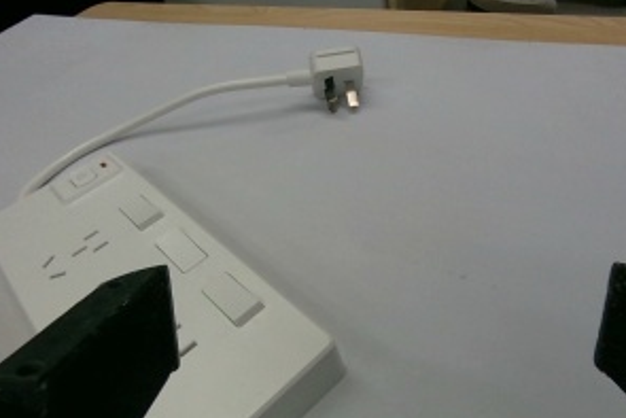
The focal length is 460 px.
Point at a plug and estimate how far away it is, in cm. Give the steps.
Position in the image: (338, 68)
Edge pixels: (336, 49), (336, 109)
Apparent size = 109 - 49 = 60 px
True size ≈ 3.8 cm
Distance = focal length * true size / apparent size = 460 * 3.8 / 60 = 29.1 cm
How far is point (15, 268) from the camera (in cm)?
22.9
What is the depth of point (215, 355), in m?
0.178
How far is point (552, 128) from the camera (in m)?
0.276
